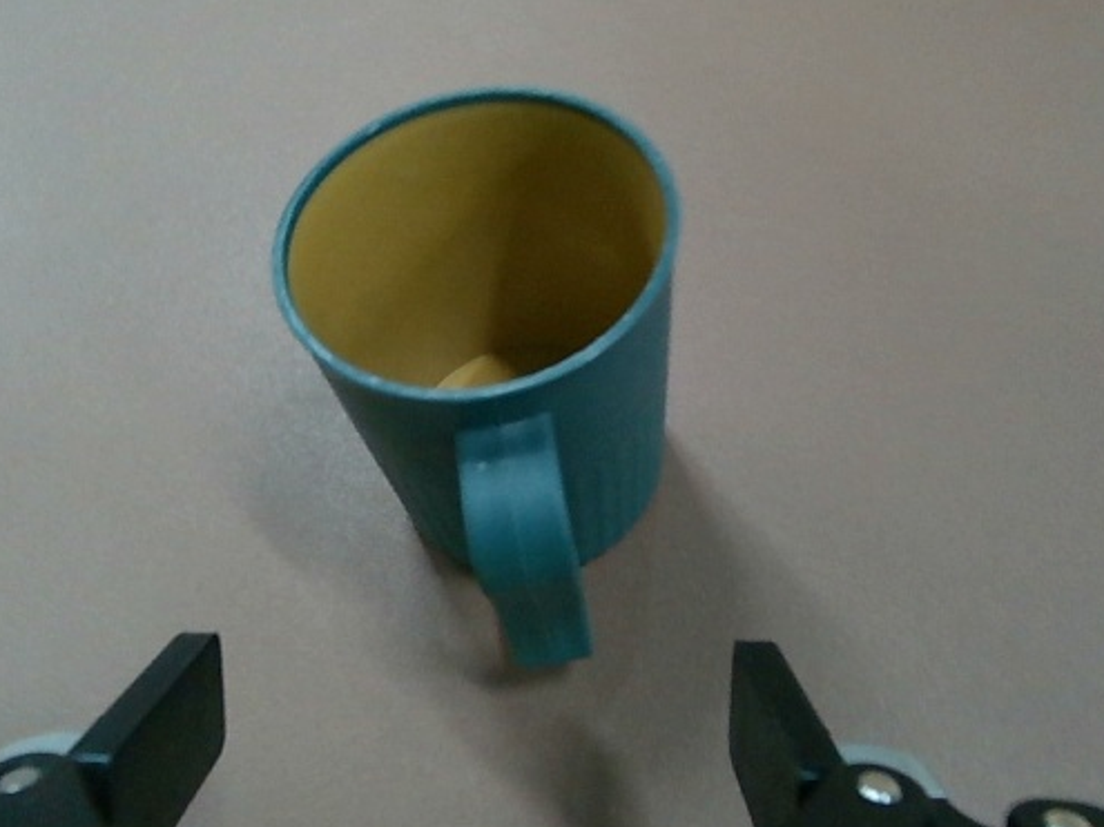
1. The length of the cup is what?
Roughly 11.3 centimeters.
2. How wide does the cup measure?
About 7.3 centimeters across.
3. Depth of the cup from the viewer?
Close to 25.6 centimeters.
